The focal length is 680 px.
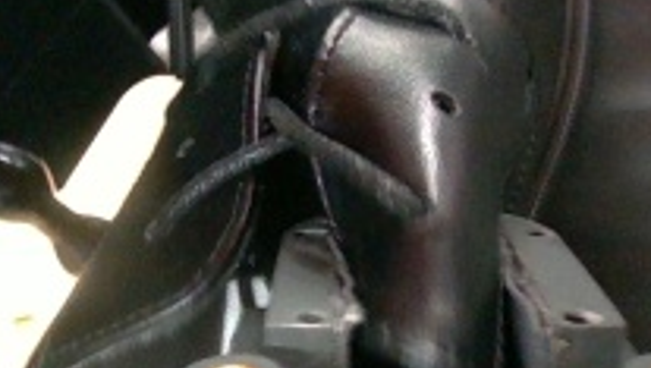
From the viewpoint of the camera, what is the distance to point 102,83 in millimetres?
1334

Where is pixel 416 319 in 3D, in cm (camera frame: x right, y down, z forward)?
(1.1, 1.6, 8.0)

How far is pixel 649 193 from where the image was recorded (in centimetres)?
17.2

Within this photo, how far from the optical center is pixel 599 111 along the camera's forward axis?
181 millimetres

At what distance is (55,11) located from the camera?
1243mm

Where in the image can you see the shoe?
[388, 143]

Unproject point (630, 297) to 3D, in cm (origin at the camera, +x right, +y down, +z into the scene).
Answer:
(8.0, 3.0, 17.4)

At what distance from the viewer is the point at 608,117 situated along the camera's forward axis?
0.179 meters

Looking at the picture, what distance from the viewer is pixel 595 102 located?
181 mm

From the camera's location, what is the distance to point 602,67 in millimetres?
181

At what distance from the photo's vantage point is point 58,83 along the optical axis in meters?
1.262
